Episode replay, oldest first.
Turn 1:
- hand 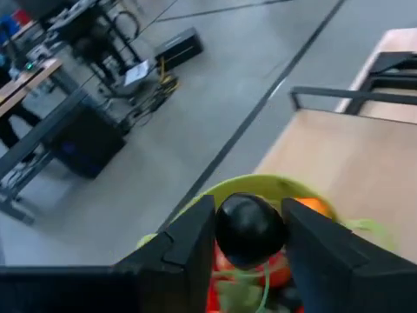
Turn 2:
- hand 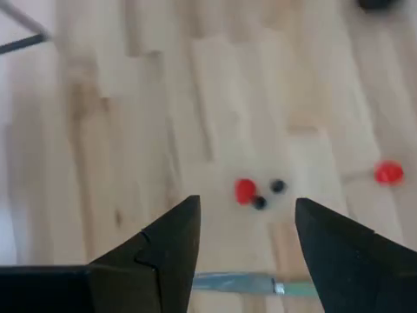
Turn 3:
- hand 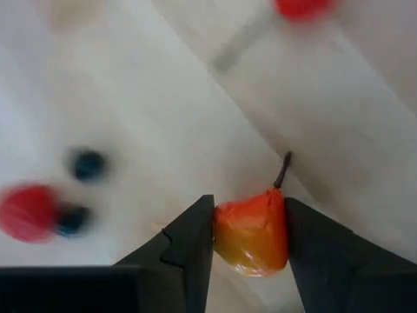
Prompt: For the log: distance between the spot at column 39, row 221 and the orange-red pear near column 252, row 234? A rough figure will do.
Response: around 0.1 m

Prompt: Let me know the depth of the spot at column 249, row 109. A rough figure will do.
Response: around 0.1 m

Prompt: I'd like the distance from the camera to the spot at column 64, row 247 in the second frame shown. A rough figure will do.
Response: around 0.3 m

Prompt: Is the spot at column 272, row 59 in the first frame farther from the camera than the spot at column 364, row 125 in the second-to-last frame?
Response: yes

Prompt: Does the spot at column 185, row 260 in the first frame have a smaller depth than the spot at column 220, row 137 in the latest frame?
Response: yes

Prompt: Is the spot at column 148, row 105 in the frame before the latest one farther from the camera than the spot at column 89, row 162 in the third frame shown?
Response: yes

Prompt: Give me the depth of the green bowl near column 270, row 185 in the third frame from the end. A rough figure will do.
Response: around 0.2 m

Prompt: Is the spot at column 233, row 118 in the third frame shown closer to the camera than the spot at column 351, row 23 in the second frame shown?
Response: yes

